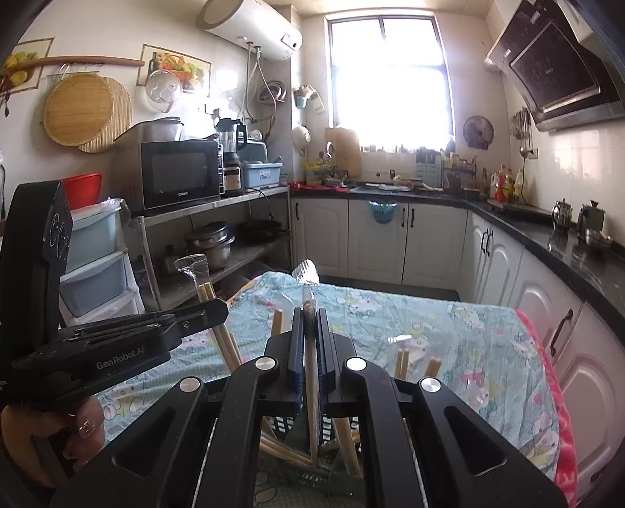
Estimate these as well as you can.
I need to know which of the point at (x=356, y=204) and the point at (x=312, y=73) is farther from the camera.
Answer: The point at (x=312, y=73).
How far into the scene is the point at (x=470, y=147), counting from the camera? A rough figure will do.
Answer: Approximately 1.6 m.
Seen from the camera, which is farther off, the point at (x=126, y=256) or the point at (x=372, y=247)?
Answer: The point at (x=372, y=247).
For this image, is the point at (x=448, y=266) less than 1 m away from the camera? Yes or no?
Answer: No.
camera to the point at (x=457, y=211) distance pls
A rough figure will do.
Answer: Approximately 1.4 m.
